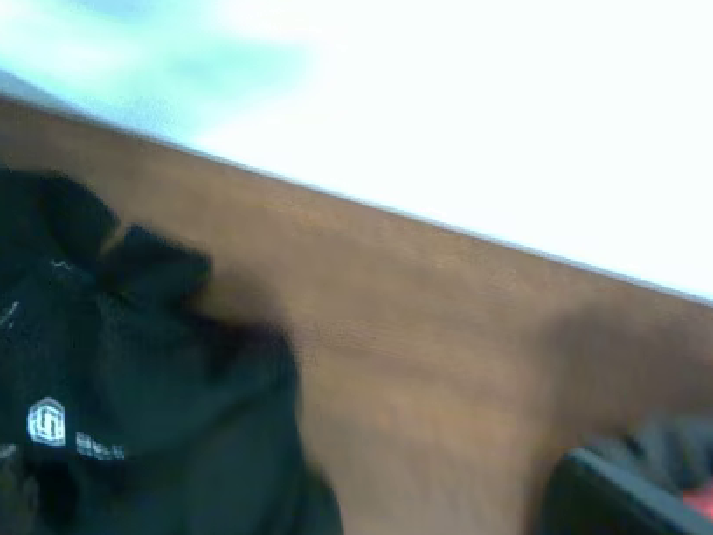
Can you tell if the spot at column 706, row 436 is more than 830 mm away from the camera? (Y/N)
N
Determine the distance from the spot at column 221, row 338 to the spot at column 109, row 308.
Roughly 70 mm.
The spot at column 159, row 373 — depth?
It's 307 mm away.
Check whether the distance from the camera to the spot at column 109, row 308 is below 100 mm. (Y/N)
N
